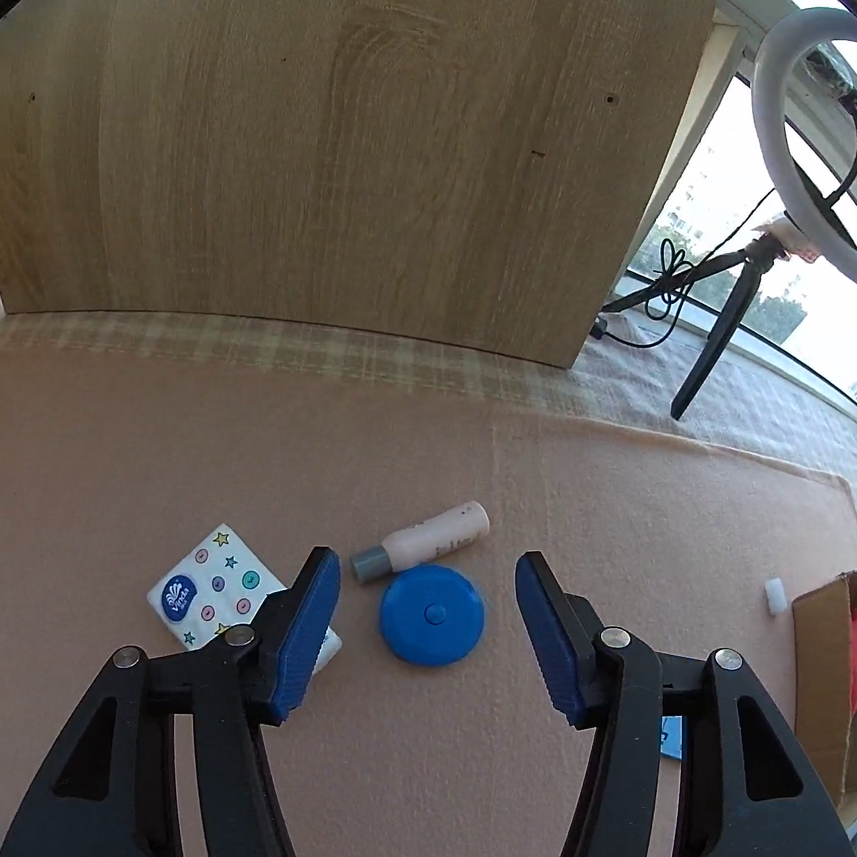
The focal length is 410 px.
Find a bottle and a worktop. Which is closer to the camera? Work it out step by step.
Bottle: pixel (426, 541), depth ≈ 18.7 cm
Worktop: pixel (656, 528), depth ≈ 23.8 cm
Depths: 18.7 < 23.8
Answer: bottle
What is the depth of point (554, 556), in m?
0.213
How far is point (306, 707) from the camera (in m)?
0.147
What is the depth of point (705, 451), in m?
0.292
